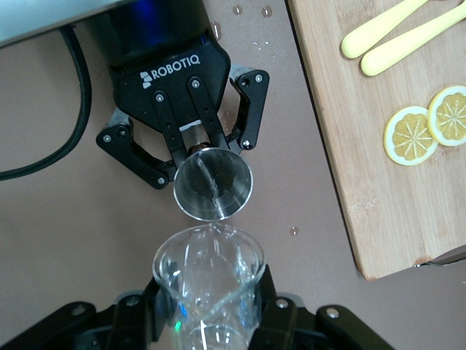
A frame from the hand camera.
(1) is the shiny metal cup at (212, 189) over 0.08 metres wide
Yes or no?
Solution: No.
